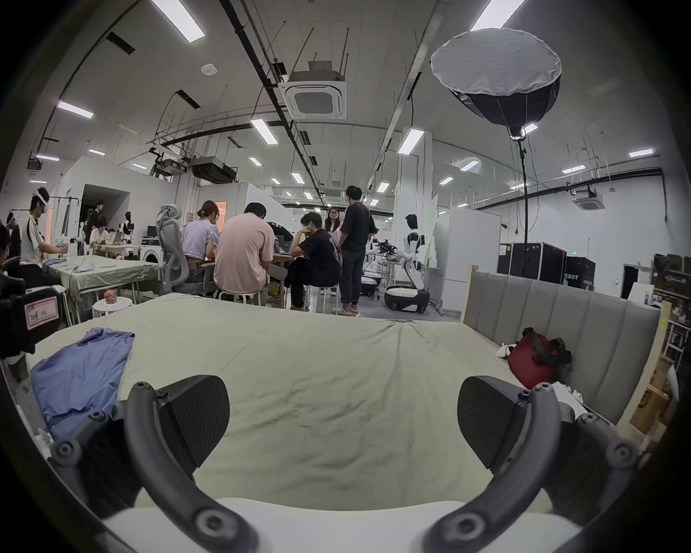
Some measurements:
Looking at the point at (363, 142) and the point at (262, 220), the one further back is the point at (363, 142).
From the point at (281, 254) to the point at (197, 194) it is 21 ft.
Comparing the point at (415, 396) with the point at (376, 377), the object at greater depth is the point at (376, 377).
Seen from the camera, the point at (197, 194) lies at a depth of 19 ft.
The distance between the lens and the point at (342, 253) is 8 ft.
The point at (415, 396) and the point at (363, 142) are 24 ft apart.
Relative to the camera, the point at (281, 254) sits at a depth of 7 ft.
